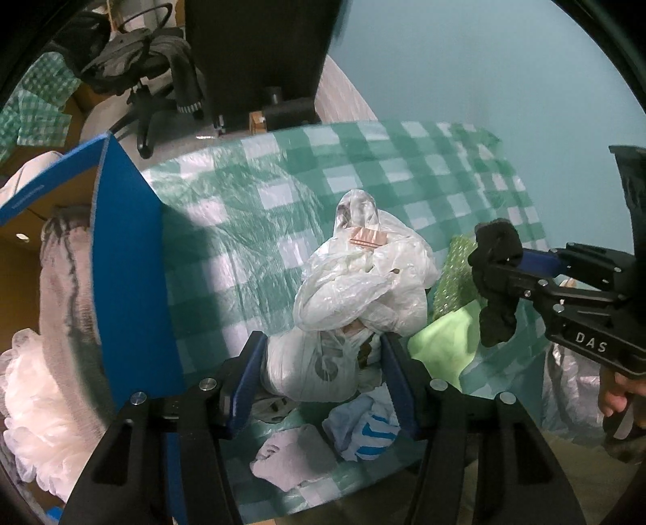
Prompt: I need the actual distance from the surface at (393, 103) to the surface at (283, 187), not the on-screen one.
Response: 551 millimetres

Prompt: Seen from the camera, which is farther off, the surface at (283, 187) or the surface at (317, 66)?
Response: the surface at (317, 66)

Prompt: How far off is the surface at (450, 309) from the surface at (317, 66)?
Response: 1016 millimetres

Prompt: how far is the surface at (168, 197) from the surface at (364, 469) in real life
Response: 325 millimetres

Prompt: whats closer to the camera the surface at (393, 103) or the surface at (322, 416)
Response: the surface at (322, 416)

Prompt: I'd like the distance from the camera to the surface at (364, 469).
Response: 182 millimetres

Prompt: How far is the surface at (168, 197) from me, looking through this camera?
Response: 199 millimetres

